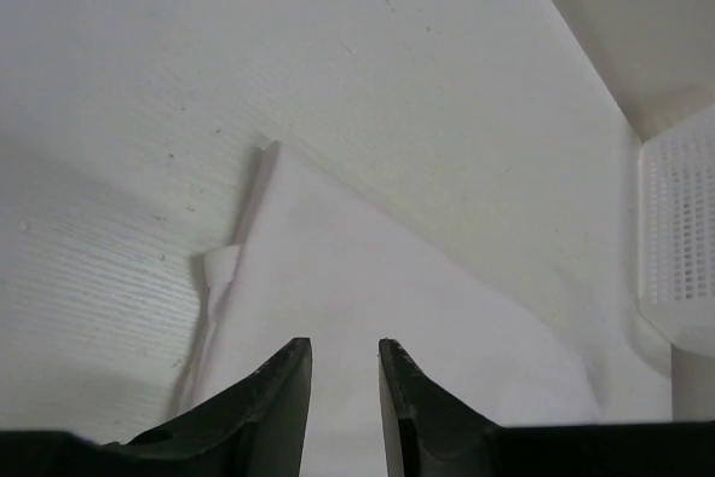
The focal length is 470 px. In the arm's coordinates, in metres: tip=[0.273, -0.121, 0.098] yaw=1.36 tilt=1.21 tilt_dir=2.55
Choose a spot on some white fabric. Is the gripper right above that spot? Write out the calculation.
White fabric: at (330, 273)
Where the gripper would land: (211, 359)
Gap right in the image: about 0.067 m
Gap up in the image: about 0.049 m
Image right, in the arm's axes = (cos(yaw), sin(yaw)) = (cos(1.36), sin(1.36)) = (0.209, 0.978)
Image up, in the arm's axes = (-sin(yaw), cos(yaw)) = (-0.978, 0.209)
Move = gap right * image right + gap up * image up = 0.067 * (0.209, 0.978) + 0.049 * (-0.978, 0.209) = (-0.034, 0.076) m
New position = tip + move = (0.273, -0.121) + (-0.034, 0.076) = (0.239, -0.045) m
Length of the move = sqrt((-0.034)^2 + 0.076^2) = 0.083 m
Lined up (within 0.02 m)? 0.083 >= 0.02, so no
